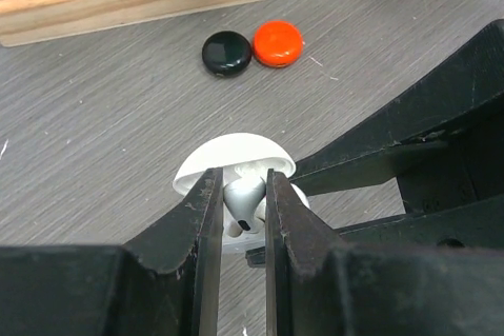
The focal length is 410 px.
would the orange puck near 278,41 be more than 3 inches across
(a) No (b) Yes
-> a
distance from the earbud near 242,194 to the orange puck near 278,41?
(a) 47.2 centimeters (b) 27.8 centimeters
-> b
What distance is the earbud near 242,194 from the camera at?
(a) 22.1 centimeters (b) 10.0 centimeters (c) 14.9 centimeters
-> c
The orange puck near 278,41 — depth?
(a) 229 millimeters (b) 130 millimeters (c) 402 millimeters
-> c
